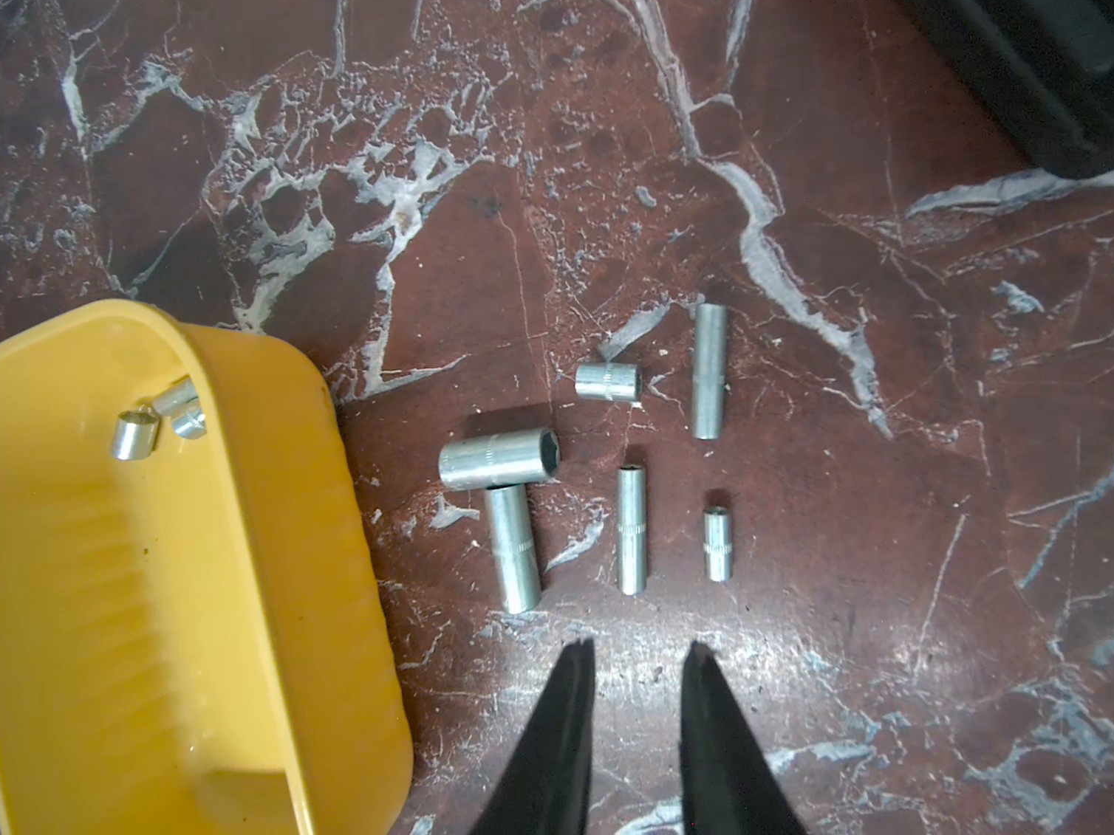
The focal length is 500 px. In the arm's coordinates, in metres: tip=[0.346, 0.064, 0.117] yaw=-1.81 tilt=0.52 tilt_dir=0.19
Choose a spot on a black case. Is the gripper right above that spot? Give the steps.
Black case: pixel (1104, 49)
Where the gripper would land: (697, 523)
Offset right in the image ≈ 0.099 m
Offset up in the image ≈ 0.124 m
Image right, in the arm's axes = (cos(yaw), sin(yaw)) = (cos(-1.81), sin(-1.81)) = (-0.237, -0.972)
Image up, in the arm's axes = (-sin(yaw), cos(yaw)) = (0.972, -0.237)
Move = offset right × image right + offset up × image up = 0.099 × (-0.237, -0.972) + 0.124 × (0.972, -0.237) = (0.097, -0.126) m
Target = tip + move = (0.346, 0.064) + (0.097, -0.126) = (0.443, -0.062) m
Distance to move = √(0.097² + (-0.126)²) = 0.159 m
Lined up (within 0.02 m)? 0.159 ≥ 0.02, so no
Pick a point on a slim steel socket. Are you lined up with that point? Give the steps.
Slim steel socket: pixel (513, 458)
Where the gripper would land: (697, 523)
Offset right in the image ≈ -0.071 m
Offset up in the image ≈ 0.025 m
Image right, in the arm's axes = (cos(yaw), sin(yaw)) = (cos(-1.81), sin(-1.81)) = (-0.237, -0.972)
Image up, in the arm's axes = (-sin(yaw), cos(yaw)) = (0.972, -0.237)
Move = offset right × image right + offset up × image up = -0.071 × (-0.237, -0.972) + 0.025 × (0.972, -0.237) = (0.041, 0.063) m
Target = tip + move = (0.346, 0.064) + (0.041, 0.063) = (0.387, 0.127) m
Distance to move = √(0.041² + 0.063²) = 0.075 m
Lined up (within 0.02 m)? 0.075 ≥ 0.02, so no
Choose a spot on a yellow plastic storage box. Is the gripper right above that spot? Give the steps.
Yellow plastic storage box: pixel (164, 590)
Where the gripper would land: (697, 523)
Offset right in the image ≈ -0.279 m
Offset up in the image ≈ -0.050 m
Image right, in the arm's axes = (cos(yaw), sin(yaw)) = (cos(-1.81), sin(-1.81)) = (-0.237, -0.972)
Image up, in the arm's axes = (-sin(yaw), cos(yaw)) = (0.972, -0.237)
Move = offset right × image right + offset up × image up = -0.279 × (-0.237, -0.972) + (-0.050) × (0.972, -0.237) = (0.018, 0.283) m
Target = tip + move = (0.346, 0.064) + (0.018, 0.283) = (0.364, 0.347) m
Distance to move = √(0.018² + 0.283²) = 0.284 m
Lined up (within 0.02 m)? 0.284 ≥ 0.02, so no
